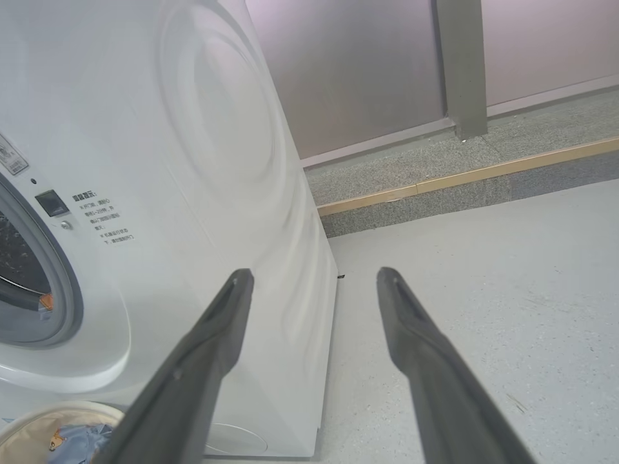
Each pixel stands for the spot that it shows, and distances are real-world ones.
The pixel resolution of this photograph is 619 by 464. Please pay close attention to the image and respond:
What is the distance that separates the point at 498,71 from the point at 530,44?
11.0 centimetres

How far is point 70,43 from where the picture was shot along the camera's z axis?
8.07 inches

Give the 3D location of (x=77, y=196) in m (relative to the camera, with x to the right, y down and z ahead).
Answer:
(-0.179, -0.028, 0.243)

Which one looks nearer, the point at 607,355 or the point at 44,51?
the point at 44,51

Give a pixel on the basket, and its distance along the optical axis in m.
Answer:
[27,432], 0.450 m

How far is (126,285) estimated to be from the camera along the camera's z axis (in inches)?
11.51

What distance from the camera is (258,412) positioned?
0.389 meters

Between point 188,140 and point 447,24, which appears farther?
point 447,24

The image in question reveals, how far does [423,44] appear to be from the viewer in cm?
101.4

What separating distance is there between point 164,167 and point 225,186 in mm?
92

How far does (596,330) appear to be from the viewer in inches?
19.25

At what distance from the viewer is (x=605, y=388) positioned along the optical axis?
418 millimetres

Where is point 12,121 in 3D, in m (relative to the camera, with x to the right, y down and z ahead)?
(-0.207, -0.077, 0.215)

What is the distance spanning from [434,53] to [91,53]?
1.086m

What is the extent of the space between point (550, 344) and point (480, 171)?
1.583 ft

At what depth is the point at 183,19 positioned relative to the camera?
335 millimetres

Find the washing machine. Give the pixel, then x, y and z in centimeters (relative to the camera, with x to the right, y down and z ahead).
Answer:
(208, 193), at (-10.5, -4.0, 33.0)

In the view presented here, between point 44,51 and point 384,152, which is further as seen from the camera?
point 384,152

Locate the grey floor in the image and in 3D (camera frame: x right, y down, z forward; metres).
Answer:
[550,290], at (0.454, 0.110, 0.582)

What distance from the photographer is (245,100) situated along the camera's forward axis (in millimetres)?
454
